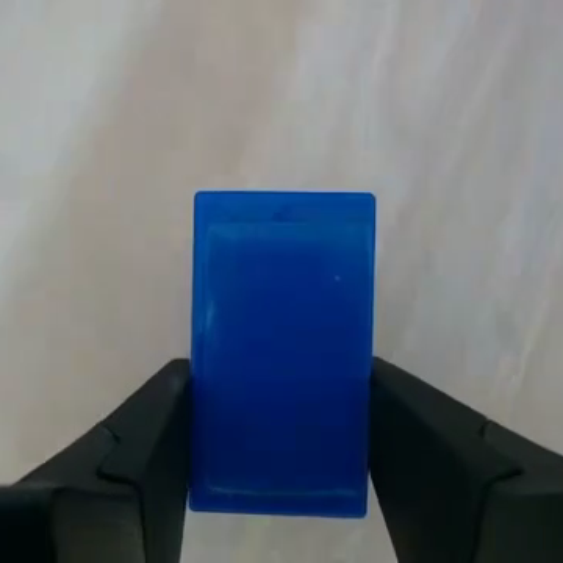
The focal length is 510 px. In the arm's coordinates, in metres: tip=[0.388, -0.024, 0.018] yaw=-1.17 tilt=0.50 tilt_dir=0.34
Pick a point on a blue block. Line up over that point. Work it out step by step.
Blue block: at (282, 354)
Where the gripper would land: (271, 375)
Error right in the picture ≈ 0.001 m
Error up in the picture ≈ 0.004 m
Picture right, in the arm's axes = (cos(yaw), sin(yaw)) = (cos(-1.17), sin(-1.17)) = (0.390, -0.921)
Picture up, in the arm's axes = (-sin(yaw), cos(yaw)) = (0.921, 0.390)
Move = error right × picture right + error up × picture up = 0.001 × (0.390, -0.921) + 0.004 × (0.921, 0.390) = (0.004, 0.001) m
Target = tip + move = (0.388, -0.024) + (0.004, 0.001) = (0.392, -0.023) m
Length of the move = √(0.004² + 0.001²) = 0.004 m
Lined up before moving (within 0.02 m)? 0.004 < 0.02, so yes
